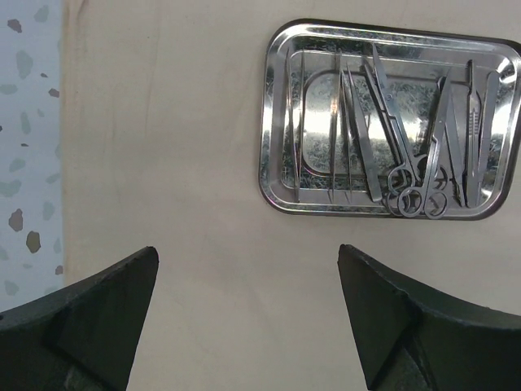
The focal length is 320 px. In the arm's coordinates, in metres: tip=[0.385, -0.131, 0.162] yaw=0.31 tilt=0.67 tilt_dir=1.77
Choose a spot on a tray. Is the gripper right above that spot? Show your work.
Tray: pixel (312, 173)
Where the gripper would land: (241, 196)
Gap right in the picture ~ 0.065 m
Gap up in the picture ~ 0.021 m
Picture right, in the arm's axes = (cos(yaw), sin(yaw)) = (cos(0.31), sin(0.31)) = (0.952, 0.305)
Picture up, in the arm's axes = (-sin(yaw), cos(yaw)) = (-0.305, 0.952)
Move = gap right * picture right + gap up * picture up = 0.065 * (0.952, 0.305) + 0.021 * (-0.305, 0.952) = (0.055, 0.040) m
Goal = tip + move = (0.385, -0.131) + (0.055, 0.040) = (0.440, -0.091) m
Length of the move = sqrt(0.055**2 + 0.040**2) = 0.068 m
Lined up (within 0.02 m)? 0.068 >= 0.02, so no
